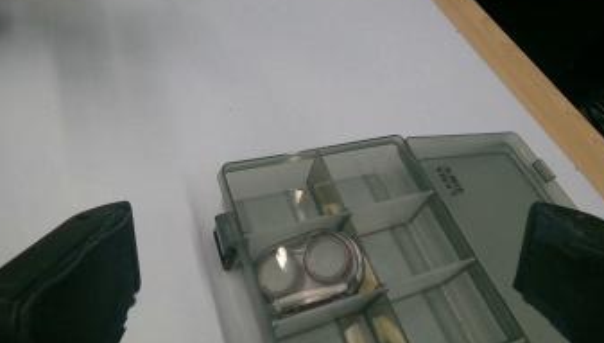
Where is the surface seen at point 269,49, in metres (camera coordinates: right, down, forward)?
(-0.031, -0.114, 0.370)

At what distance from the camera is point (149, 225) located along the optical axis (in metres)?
0.245

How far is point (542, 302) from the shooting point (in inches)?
3.19

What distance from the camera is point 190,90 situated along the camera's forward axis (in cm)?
32.0

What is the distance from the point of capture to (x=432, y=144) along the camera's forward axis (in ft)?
0.993

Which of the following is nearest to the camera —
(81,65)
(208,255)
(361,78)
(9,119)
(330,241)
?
(330,241)

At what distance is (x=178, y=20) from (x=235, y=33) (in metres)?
0.054

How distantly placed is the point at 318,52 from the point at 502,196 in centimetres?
20.9

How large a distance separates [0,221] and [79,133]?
7.7 centimetres

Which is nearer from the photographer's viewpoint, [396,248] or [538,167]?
[396,248]

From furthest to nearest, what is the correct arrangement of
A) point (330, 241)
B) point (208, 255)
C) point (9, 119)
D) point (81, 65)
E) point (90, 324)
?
point (81, 65)
point (9, 119)
point (208, 255)
point (330, 241)
point (90, 324)

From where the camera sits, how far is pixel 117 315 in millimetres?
77

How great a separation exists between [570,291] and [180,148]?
10.10 inches

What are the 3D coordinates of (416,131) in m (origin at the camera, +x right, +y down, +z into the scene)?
(0.100, -0.034, 0.346)

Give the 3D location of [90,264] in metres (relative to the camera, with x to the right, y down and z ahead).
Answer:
(-0.038, 0.017, 0.068)

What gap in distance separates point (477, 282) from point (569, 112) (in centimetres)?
30.0

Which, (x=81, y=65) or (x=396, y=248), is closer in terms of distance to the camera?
(x=396, y=248)

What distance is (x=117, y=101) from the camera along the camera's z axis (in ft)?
0.976

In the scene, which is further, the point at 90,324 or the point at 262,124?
the point at 262,124

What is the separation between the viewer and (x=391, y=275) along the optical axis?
258 mm

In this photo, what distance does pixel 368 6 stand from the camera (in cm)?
44.8

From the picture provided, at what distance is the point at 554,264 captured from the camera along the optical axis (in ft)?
0.253

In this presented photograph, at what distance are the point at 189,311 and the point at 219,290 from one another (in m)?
0.021
